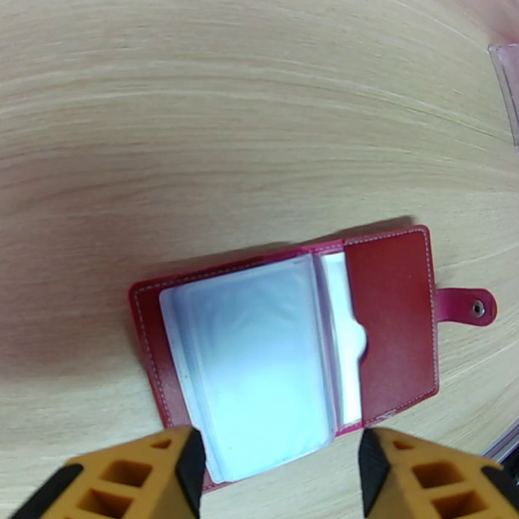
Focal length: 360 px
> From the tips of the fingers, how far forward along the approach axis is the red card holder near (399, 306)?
around 9.2 cm
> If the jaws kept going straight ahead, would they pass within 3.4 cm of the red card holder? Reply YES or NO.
NO
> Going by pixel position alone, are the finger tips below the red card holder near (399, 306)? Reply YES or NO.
YES
